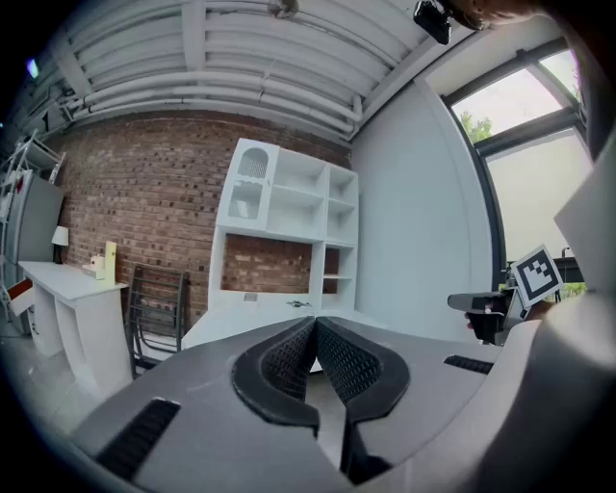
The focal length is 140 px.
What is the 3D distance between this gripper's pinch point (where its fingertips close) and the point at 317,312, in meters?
0.921

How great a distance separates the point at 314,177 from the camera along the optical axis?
1268mm

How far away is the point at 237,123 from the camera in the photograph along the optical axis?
112.0cm

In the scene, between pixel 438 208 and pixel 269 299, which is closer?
pixel 438 208

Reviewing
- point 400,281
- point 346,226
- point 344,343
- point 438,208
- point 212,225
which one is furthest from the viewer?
point 346,226

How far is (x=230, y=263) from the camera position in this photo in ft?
3.429

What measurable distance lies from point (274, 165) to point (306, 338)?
1.059m

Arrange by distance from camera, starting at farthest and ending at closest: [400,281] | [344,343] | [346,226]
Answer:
[346,226]
[400,281]
[344,343]

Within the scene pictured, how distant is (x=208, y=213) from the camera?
1.005 metres

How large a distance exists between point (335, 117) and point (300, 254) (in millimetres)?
1440

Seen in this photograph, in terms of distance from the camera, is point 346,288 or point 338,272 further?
point 338,272

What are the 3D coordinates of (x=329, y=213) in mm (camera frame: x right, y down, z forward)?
(160, -301, 1325)

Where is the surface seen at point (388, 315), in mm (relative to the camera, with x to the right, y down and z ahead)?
(558, 514, 941)

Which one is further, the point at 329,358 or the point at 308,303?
the point at 308,303

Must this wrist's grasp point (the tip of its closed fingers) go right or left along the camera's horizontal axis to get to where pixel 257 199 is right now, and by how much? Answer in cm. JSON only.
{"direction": "left", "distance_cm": 35.3}

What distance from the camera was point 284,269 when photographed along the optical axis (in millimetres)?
1208

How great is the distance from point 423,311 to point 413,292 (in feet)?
0.457

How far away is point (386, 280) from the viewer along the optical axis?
1.016m

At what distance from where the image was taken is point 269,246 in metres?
1.175

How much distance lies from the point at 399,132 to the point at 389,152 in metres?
0.208

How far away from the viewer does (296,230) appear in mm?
1201

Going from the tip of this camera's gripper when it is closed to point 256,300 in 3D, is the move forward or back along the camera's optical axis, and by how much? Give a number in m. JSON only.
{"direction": "forward", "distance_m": 0.766}

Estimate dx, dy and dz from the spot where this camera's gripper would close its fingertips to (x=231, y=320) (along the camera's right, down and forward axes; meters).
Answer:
(-0.430, 0.336, 0.544)

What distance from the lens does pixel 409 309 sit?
803mm

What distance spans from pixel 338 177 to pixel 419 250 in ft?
2.942

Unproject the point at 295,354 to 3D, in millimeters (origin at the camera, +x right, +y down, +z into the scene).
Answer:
(-10, 69, 79)

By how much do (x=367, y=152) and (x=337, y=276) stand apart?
1.333 metres
